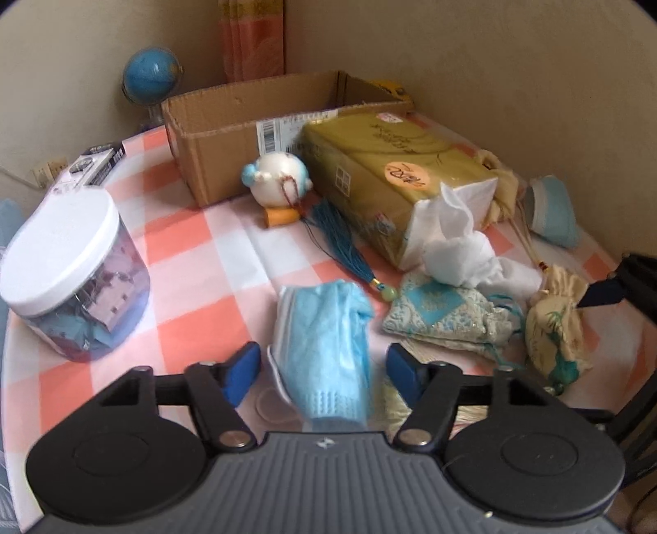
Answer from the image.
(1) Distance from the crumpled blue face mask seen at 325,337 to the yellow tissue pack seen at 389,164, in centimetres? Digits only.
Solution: 11.9
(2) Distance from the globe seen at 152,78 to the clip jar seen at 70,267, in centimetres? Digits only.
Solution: 95.7
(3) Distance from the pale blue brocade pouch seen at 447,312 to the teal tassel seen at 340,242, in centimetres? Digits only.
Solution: 9.2
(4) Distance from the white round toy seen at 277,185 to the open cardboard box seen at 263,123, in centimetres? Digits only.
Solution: 5.6
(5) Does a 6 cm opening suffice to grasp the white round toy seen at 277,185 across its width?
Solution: yes
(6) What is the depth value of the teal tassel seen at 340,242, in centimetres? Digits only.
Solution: 22.1
